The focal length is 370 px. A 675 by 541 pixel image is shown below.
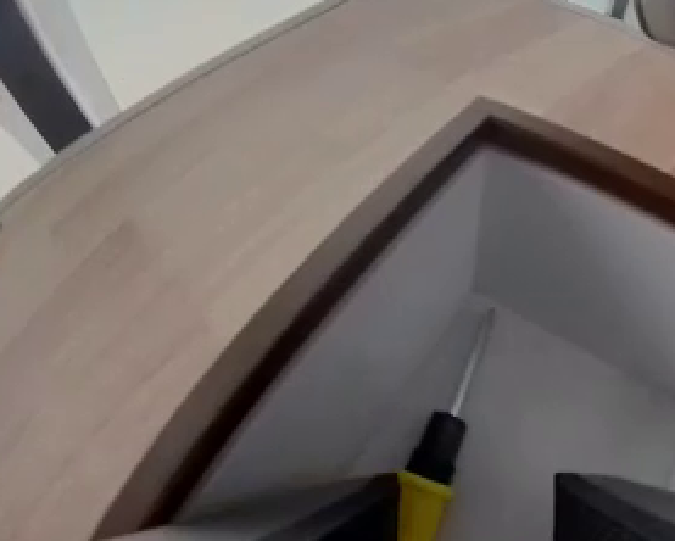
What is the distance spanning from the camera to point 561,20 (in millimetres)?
313

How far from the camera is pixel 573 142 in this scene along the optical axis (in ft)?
0.246

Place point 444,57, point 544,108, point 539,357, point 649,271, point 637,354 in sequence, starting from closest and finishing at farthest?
point 649,271 < point 637,354 < point 539,357 < point 544,108 < point 444,57

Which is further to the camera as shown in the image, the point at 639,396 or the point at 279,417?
the point at 639,396

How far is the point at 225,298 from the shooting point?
0.661 ft

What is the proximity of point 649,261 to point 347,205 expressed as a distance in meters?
0.163

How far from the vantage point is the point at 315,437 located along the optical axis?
0.321ft

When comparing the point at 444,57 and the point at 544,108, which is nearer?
the point at 544,108

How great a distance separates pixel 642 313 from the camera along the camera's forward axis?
8.9cm

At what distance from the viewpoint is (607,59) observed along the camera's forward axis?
0.837 feet

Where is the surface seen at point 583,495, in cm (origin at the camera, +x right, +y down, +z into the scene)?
(5.1, 5.1, 6.0)

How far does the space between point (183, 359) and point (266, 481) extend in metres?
0.116

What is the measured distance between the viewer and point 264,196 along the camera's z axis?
0.238 metres

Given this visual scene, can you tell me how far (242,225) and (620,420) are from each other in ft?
0.726

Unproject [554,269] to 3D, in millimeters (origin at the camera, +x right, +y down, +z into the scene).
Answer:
(72, -1, 109)

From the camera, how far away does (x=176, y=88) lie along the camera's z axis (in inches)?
14.67

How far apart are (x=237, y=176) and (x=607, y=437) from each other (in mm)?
260

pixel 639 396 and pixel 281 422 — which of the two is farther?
pixel 639 396

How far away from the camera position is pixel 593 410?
11.5 centimetres

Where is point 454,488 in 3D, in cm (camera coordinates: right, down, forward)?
(3.9, 8.3, 12.0)

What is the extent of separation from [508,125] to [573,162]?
0.020 meters

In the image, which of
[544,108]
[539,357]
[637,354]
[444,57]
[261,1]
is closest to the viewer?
[637,354]

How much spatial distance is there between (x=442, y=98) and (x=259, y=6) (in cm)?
71.4
